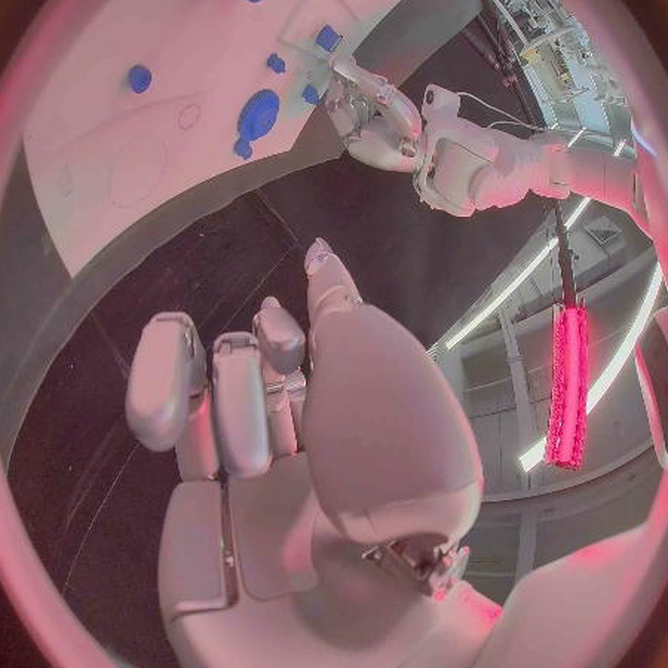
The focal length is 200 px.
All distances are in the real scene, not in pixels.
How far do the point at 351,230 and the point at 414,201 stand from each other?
0.345 meters

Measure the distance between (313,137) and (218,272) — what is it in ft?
1.737

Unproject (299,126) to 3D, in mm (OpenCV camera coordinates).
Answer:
(-64, -308, 292)

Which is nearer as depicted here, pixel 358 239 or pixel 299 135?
pixel 299 135

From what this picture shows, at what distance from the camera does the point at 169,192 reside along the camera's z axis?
6.41 inches

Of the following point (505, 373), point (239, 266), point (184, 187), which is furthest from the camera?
point (505, 373)

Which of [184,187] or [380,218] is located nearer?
[184,187]

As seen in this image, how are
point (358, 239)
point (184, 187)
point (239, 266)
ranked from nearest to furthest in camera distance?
point (184, 187) < point (239, 266) < point (358, 239)

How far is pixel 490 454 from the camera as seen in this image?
1.988m

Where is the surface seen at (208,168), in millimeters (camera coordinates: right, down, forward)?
(-162, -172, 194)

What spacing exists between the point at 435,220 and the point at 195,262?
1.114 meters

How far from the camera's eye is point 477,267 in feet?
3.358

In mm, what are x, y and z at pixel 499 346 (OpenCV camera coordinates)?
(2488, 160, 2412)

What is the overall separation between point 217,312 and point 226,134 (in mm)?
616

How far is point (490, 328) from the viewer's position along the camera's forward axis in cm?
263.4

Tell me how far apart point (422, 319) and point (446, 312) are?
17.0 cm

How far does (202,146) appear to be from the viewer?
0.156 metres

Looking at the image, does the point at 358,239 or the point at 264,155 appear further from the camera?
the point at 358,239

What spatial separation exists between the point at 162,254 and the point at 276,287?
0.479 m

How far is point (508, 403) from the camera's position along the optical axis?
2050 mm

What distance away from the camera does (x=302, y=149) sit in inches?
14.98

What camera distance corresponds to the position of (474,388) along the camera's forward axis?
2513mm

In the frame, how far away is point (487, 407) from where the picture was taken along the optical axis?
7.551 ft
